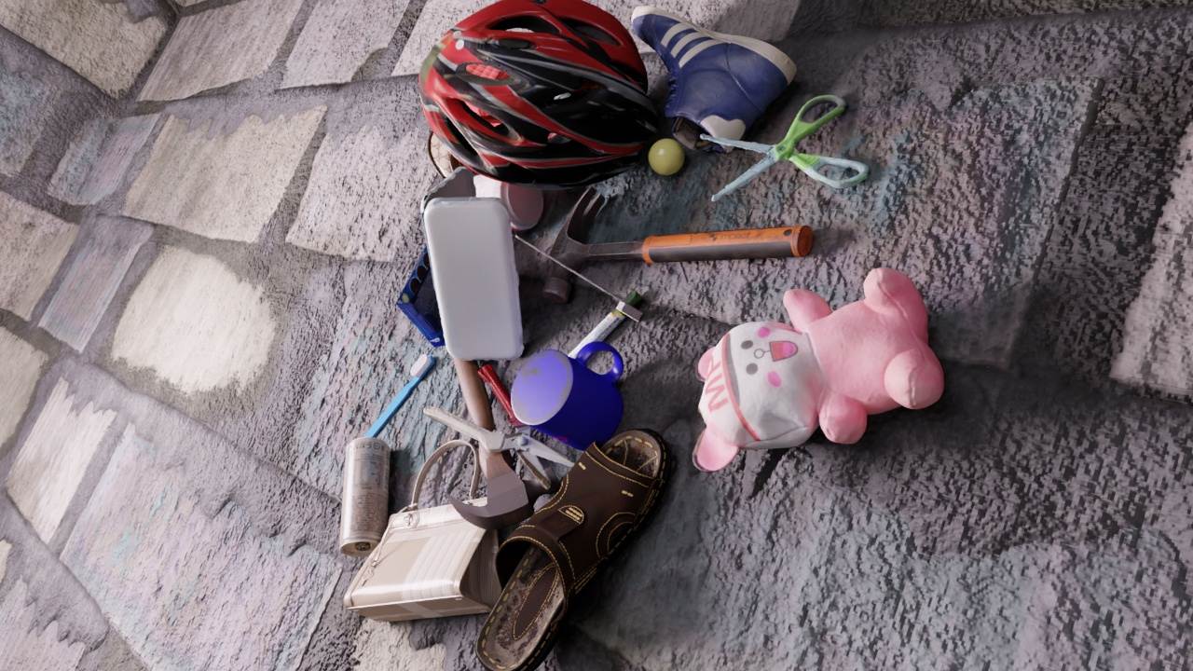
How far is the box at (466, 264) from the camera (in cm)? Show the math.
Opposite edges: (459, 168), (485, 360)
Real size parallel to the image plane ≈ 22.3 cm
Size in pixels = √((485 - 459)² + (360 - 168)²) = 194 px
Focal length ≈ 860 px
Distance from the camera = focal length × real size / size in pixels = 860 × 22.3 / 194 = 98.9 cm
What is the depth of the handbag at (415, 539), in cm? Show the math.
Opposite edges: (473, 444), (369, 618)
Real size parallel to the image plane ≈ 22.5 cm
Size in pixels = √((473 - 369)² + (618 - 444)²) = 203 px
Distance from the camera = focal length × real size / size in pixels = 860 × 22.5 / 203 = 95.3 cm
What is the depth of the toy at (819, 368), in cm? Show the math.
Opposite edges: (696, 443), (945, 381)
Real size parallel to the image plane ≈ 21.4 cm
Size in pixels = √((945 - 696)² + (443 - 381)²) = 257 px
Distance from the camera = focal length × real size / size in pixels = 860 × 21.4 / 257 = 71.6 cm
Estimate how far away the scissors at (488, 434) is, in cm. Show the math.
Opposite edges: (458, 359), (568, 466)
Real size parallel to the image plane ≈ 16.4 cm
Size in pixels = √((568 - 458)² + (466 - 359)²) = 153 px
Distance from the camera = focal length × real size / size in pixels = 860 × 16.4 / 153 = 92.2 cm
